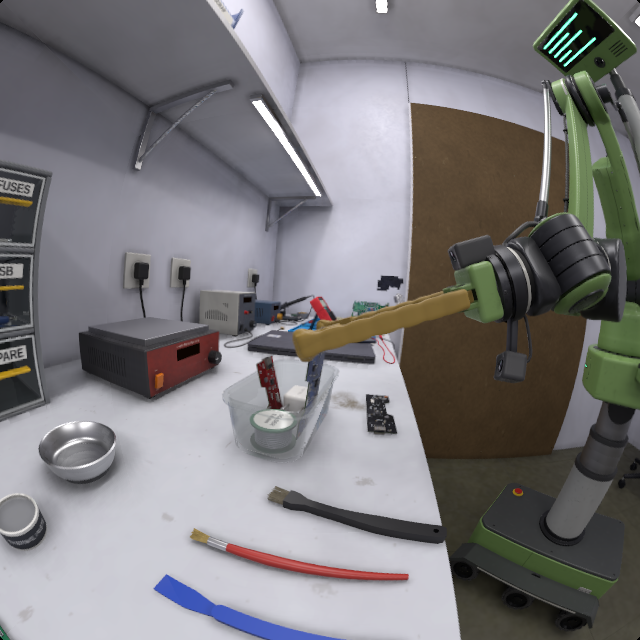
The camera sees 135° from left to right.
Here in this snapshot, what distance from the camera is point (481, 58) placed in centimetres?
90.2

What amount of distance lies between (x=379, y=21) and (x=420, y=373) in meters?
2.025

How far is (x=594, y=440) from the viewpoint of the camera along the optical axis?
16.49 inches

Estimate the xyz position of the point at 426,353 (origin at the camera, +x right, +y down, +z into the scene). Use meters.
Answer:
(0.541, 0.170, 1.299)

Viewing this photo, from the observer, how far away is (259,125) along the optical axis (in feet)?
1.942

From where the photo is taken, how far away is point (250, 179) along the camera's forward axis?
100.8cm

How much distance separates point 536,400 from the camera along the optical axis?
118.7cm

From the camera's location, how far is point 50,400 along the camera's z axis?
226 millimetres

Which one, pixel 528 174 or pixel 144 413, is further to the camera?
pixel 528 174

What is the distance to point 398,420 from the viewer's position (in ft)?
1.085

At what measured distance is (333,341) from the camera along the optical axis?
0.205 m

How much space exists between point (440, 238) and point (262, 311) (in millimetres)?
926

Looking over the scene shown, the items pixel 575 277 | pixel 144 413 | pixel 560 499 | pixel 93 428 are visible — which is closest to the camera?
pixel 575 277

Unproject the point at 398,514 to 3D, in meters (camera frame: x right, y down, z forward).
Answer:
(0.060, 0.150, 0.166)

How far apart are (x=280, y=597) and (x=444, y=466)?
1523 mm

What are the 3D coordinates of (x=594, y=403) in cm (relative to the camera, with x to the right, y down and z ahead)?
(190.8, 58.0, 112.5)

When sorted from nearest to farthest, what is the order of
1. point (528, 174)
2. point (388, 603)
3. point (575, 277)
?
1. point (388, 603)
2. point (575, 277)
3. point (528, 174)

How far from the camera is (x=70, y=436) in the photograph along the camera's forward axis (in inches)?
6.50

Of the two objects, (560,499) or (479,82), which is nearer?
(560,499)

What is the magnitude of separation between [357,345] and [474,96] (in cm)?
175.6

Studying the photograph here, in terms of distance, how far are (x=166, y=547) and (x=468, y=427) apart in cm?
157.3

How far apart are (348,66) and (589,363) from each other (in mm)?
2001

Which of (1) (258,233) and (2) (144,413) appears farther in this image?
(1) (258,233)
